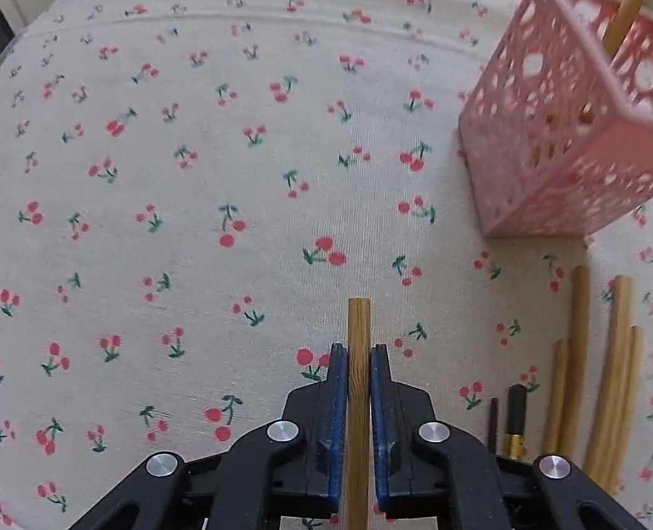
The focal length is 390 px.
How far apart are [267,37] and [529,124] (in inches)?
6.06

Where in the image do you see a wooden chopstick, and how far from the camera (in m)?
(357, 329), 0.127 m

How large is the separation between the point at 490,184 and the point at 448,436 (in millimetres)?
121

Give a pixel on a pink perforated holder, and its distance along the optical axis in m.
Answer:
(575, 117), 0.093 m

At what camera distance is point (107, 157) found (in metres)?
0.166

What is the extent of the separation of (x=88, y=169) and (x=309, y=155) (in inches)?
4.42

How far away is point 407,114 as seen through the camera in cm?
18.4

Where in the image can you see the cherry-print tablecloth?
(172,166)

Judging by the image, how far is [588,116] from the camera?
0.287ft

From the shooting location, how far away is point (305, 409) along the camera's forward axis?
85 millimetres

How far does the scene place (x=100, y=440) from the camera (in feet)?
0.427

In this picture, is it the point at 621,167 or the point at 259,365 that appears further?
the point at 259,365

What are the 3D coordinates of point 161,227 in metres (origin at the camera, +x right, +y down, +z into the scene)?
(-0.072, -0.016, 0.158)

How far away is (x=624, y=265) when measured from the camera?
0.170 m

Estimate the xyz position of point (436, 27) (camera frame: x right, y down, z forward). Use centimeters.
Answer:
(6.7, -15.2, 20.7)

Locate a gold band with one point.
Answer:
(516,446)

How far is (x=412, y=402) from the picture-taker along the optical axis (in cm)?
8.5

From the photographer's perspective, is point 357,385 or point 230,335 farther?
point 230,335

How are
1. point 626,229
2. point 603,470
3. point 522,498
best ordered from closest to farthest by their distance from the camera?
point 522,498, point 603,470, point 626,229

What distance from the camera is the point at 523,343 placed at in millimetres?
155

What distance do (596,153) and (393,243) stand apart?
9.1 cm
